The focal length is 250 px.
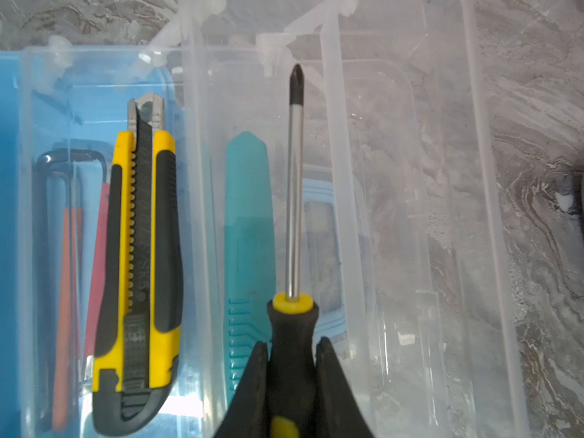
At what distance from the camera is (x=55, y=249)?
0.641 feet

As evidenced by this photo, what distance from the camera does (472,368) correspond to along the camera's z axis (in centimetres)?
23.8

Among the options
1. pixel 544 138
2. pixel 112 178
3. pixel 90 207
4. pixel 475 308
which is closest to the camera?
pixel 112 178

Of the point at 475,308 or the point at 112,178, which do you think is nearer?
the point at 112,178

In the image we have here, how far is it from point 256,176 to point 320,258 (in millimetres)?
113

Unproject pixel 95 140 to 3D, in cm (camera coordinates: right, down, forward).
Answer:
(-16.8, -6.3, 20.4)

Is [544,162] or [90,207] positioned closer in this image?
[90,207]

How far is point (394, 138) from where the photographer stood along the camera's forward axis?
24.2 cm

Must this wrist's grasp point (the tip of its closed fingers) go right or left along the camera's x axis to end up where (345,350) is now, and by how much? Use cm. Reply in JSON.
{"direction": "right", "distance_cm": 5.2}

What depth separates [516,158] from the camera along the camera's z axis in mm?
257

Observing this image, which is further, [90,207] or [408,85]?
[408,85]

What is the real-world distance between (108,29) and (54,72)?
0.12m

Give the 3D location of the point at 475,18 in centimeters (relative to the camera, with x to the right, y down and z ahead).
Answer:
(19.5, -20.0, 26.2)

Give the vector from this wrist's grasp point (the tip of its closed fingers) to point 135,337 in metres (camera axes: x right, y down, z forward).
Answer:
(-0.072, 0.005, 0.023)

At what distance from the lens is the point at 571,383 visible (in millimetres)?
250

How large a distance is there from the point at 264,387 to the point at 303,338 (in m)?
0.02

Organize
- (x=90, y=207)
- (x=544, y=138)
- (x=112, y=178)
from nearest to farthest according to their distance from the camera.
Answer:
(x=112, y=178), (x=90, y=207), (x=544, y=138)

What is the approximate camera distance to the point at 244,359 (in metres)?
0.12

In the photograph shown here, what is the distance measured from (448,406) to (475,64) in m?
0.32

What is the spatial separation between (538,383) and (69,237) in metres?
0.45

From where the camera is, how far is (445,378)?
234 mm

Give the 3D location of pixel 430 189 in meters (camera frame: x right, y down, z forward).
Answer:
(0.135, -0.027, 0.243)

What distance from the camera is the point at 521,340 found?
24.6 cm

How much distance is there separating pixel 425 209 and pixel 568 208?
0.16 metres

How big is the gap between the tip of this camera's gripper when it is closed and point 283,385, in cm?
2.1

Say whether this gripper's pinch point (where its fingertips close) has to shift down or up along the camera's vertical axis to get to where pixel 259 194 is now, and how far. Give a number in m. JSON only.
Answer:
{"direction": "up", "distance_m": 0.062}

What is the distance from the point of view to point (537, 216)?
0.840 ft
